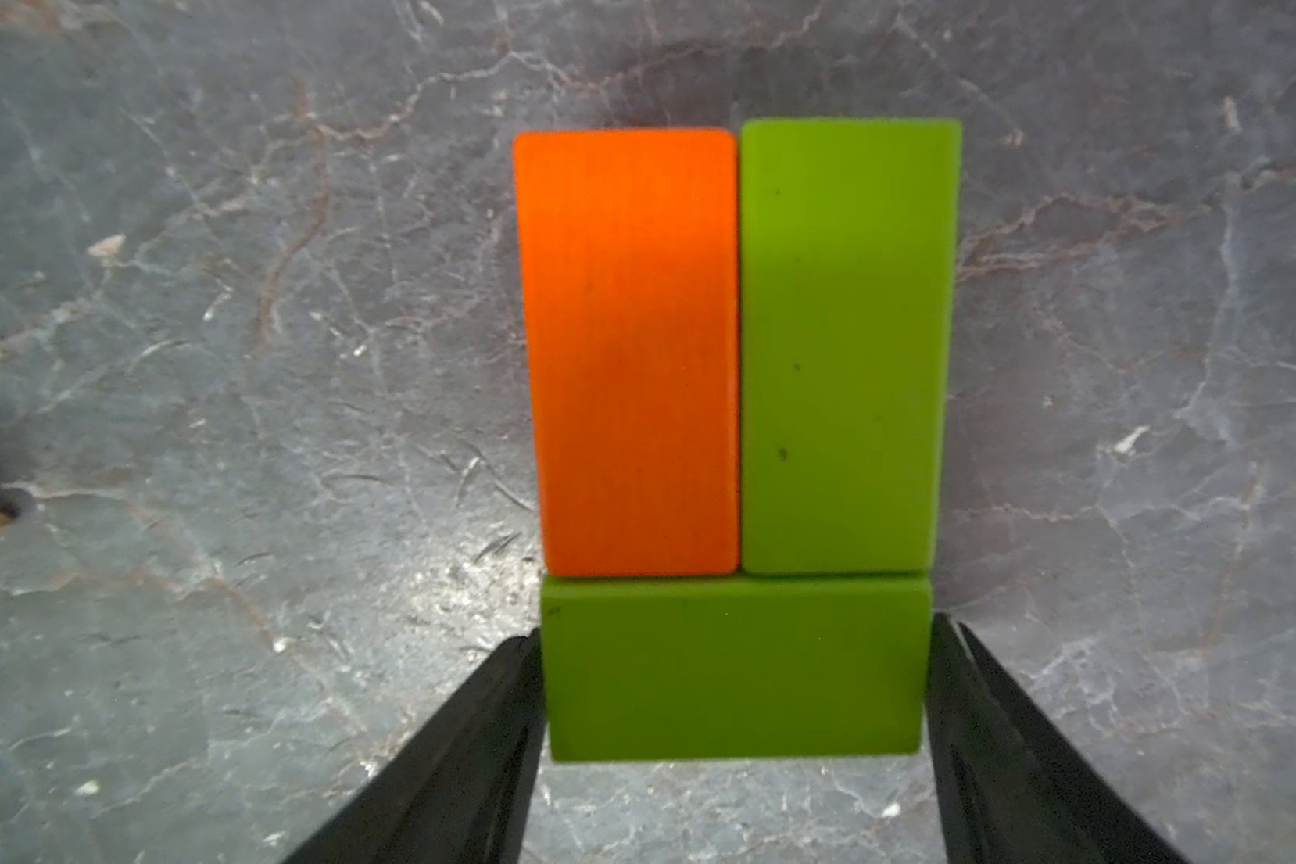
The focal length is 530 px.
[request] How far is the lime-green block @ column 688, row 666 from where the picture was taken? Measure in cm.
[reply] 8.5
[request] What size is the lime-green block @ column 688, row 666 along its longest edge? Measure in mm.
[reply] 62
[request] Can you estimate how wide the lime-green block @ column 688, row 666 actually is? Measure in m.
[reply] 0.030
